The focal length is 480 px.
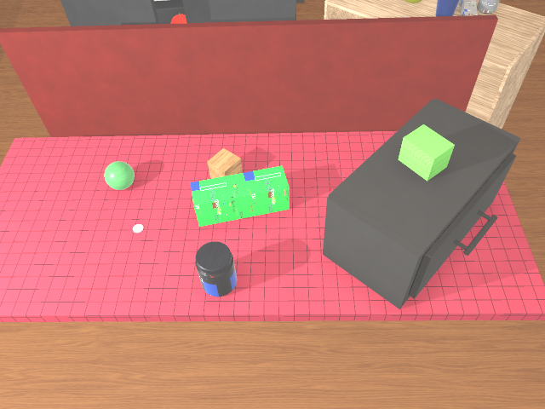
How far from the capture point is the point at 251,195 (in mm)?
1010

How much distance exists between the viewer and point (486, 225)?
91.1cm

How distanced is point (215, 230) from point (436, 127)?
507 mm

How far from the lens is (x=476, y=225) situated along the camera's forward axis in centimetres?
102.9

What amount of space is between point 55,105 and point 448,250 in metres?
1.127

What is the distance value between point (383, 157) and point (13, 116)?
7.027ft

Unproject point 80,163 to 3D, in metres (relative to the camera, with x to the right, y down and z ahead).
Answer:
(-0.478, -0.103, 1.191)

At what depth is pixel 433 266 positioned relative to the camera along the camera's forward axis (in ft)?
2.854

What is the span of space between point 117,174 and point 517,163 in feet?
5.659

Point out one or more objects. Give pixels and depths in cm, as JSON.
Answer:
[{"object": "jar", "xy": [215, 268], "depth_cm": 86.9}, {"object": "block", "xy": [224, 164], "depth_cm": 109.3}, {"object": "ball", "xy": [119, 175], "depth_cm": 108.2}]

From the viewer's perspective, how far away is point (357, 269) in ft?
3.066

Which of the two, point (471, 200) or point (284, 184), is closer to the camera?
point (471, 200)

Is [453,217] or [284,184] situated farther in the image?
[284,184]

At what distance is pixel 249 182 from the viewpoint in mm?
1027

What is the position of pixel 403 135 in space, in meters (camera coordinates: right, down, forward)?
(0.259, -0.136, 0.949)

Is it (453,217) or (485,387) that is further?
(485,387)

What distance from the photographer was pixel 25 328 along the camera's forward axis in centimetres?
167.0

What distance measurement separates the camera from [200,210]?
1010 mm
